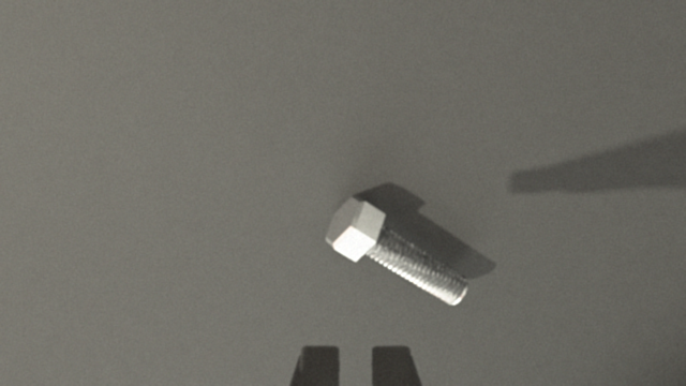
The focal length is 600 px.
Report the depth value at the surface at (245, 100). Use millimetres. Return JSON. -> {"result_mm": 158}
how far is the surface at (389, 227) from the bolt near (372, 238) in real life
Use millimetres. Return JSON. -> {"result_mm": 18}
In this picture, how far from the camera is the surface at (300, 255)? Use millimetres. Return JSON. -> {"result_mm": 189}
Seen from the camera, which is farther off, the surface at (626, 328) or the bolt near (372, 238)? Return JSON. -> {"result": "surface at (626, 328)"}
